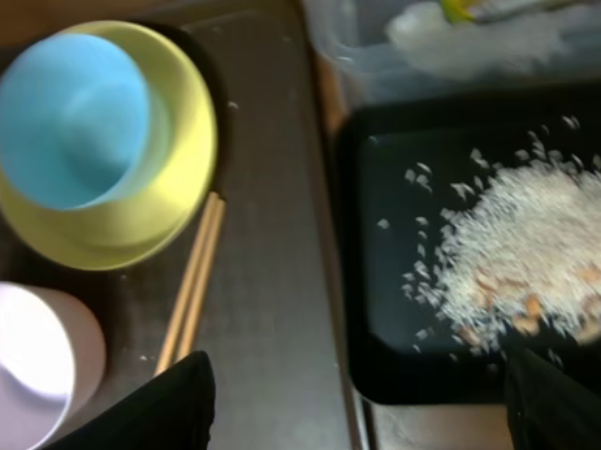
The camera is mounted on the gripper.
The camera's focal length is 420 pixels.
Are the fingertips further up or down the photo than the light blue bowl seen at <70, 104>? down
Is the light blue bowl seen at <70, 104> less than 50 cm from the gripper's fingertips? yes
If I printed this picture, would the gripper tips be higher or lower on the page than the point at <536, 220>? lower
